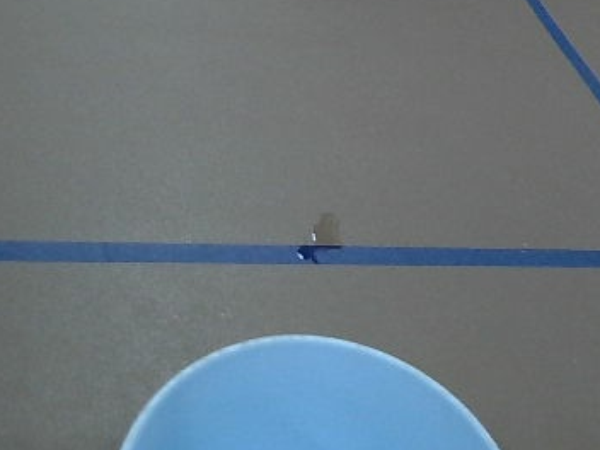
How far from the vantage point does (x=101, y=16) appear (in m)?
0.409

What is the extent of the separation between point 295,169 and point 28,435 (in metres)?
0.163

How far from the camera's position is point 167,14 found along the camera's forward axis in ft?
1.385

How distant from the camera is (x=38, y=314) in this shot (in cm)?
26.5

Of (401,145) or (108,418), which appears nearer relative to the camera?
(108,418)

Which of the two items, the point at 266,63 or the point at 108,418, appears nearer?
the point at 108,418

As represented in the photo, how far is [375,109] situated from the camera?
39.0 cm

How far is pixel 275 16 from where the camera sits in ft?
1.446

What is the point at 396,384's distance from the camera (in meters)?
0.168

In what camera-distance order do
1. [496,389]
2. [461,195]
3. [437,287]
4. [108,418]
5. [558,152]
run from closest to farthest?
[108,418] → [496,389] → [437,287] → [461,195] → [558,152]

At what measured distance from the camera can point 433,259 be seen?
31.9 cm

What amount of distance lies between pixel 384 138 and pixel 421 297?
0.099 m

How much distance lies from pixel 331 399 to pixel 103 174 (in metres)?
0.180

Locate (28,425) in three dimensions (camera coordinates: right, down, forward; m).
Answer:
(-0.082, 0.060, 0.235)

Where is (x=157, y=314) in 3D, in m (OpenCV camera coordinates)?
(-0.050, 0.031, 0.274)

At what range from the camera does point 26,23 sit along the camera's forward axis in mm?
393

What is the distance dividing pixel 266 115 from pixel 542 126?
0.145 meters

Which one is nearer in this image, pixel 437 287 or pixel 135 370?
pixel 135 370

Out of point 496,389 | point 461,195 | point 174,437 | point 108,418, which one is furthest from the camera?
point 461,195

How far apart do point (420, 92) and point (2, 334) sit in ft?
0.803

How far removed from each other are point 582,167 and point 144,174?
21.1 cm

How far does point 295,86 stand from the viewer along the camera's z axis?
39.4 centimetres

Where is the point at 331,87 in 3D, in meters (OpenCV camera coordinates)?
(0.016, -0.069, 0.399)
